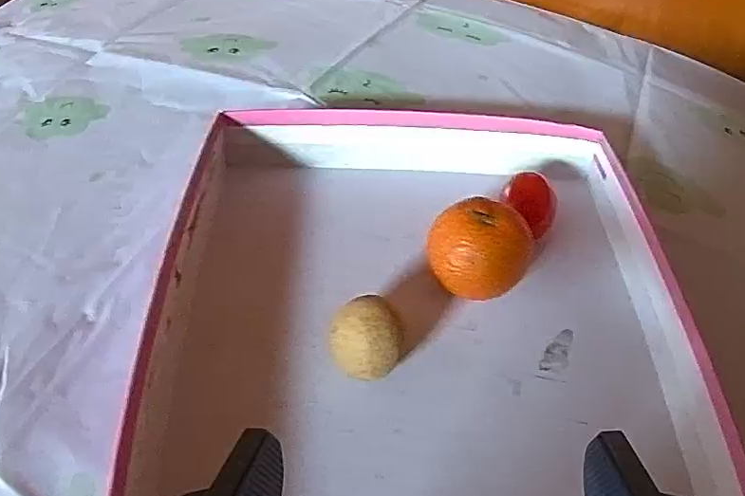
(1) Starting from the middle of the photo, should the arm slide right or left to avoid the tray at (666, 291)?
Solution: Left
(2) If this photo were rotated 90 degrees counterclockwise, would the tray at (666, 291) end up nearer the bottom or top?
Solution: Top
